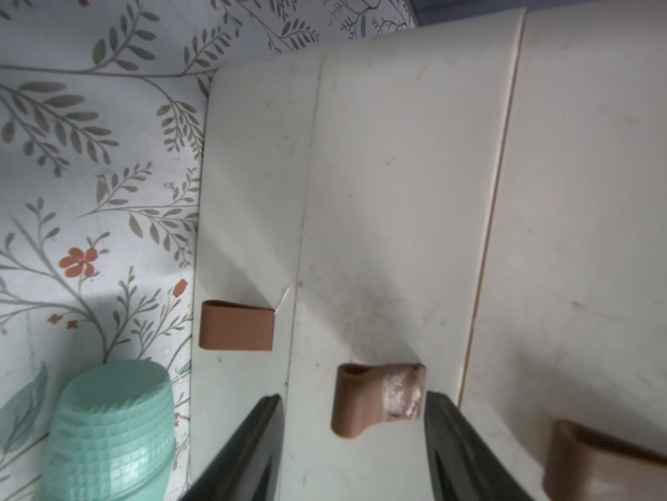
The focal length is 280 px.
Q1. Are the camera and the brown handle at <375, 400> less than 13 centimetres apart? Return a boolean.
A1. True

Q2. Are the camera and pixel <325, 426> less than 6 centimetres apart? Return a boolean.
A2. False

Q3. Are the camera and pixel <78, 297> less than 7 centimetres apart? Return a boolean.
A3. False

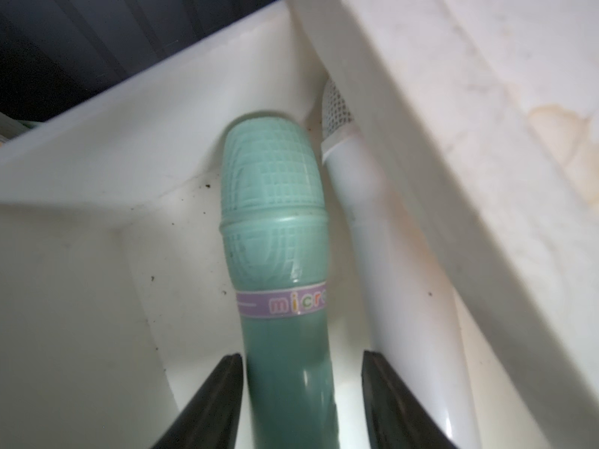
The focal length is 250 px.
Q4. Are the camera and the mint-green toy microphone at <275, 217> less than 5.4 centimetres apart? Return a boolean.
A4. False

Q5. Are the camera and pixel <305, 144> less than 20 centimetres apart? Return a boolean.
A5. True

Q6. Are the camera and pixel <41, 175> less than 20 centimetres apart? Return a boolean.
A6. True

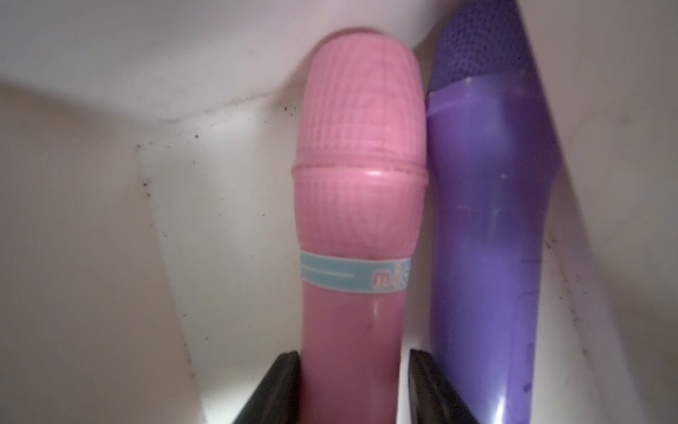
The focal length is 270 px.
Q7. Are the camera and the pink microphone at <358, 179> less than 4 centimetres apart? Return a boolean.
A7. False

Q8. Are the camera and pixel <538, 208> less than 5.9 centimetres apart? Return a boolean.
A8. False

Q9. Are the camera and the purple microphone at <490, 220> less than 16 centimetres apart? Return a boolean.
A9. True

